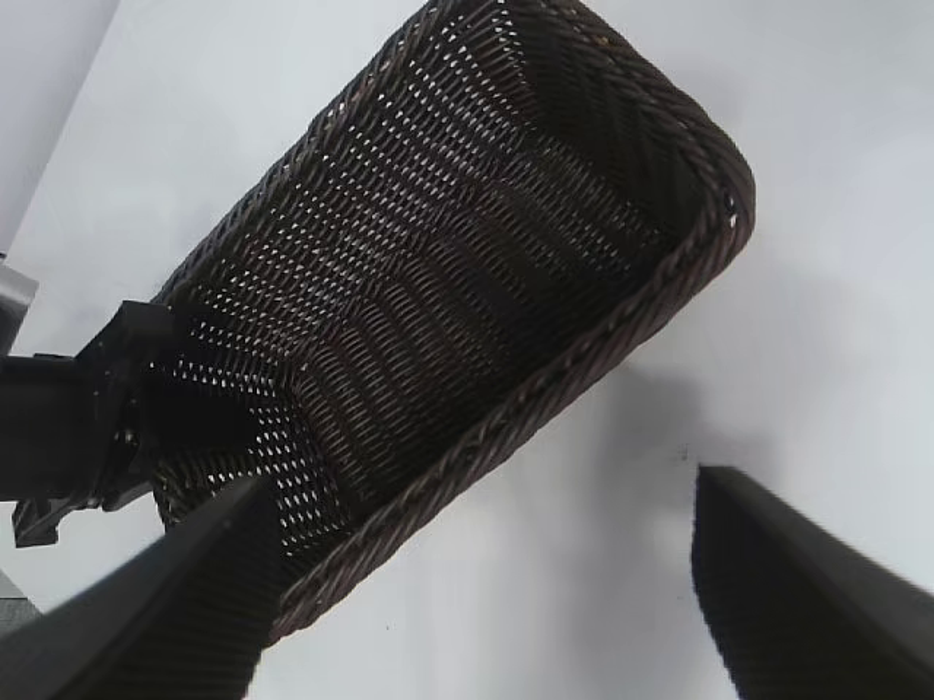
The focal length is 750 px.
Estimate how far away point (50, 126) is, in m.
0.705
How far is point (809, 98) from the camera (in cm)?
36.1
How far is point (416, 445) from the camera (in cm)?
38.0
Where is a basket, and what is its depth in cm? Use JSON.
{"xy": [511, 200], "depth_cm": 39.8}
